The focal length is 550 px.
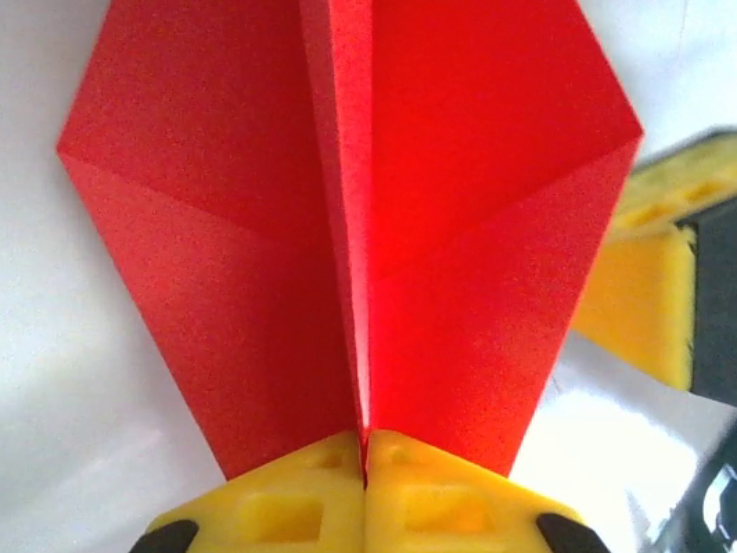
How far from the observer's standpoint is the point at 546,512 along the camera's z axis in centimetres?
6.6

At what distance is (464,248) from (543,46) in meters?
0.029

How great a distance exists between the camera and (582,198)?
0.078m

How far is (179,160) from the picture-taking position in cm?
8.3

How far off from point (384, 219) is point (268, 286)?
21 mm

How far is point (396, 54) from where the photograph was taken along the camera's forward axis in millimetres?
72

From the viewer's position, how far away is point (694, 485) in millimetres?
301

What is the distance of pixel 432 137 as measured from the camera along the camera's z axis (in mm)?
74

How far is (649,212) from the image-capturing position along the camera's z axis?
11.9 centimetres

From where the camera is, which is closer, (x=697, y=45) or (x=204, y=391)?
(x=204, y=391)

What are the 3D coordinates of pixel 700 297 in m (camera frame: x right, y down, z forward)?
(0.064, 0.004, 0.106)

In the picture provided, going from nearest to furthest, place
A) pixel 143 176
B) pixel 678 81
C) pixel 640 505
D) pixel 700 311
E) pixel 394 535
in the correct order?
pixel 394 535 < pixel 143 176 < pixel 700 311 < pixel 678 81 < pixel 640 505

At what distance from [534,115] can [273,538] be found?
2.60 inches

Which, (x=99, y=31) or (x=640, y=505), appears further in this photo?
(x=640, y=505)

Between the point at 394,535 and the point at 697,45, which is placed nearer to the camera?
the point at 394,535

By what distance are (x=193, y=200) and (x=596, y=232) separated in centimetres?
6.1

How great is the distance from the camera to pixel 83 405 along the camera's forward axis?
102 mm

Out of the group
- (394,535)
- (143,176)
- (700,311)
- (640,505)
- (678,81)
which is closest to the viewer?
(394,535)

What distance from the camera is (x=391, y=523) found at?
0.063 meters

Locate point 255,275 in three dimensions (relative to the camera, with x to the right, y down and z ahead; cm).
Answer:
(-1.7, 0.0, 8.4)

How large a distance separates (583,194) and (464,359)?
31 mm

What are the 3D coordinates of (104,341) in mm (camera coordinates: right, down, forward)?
(-50, 12, 102)
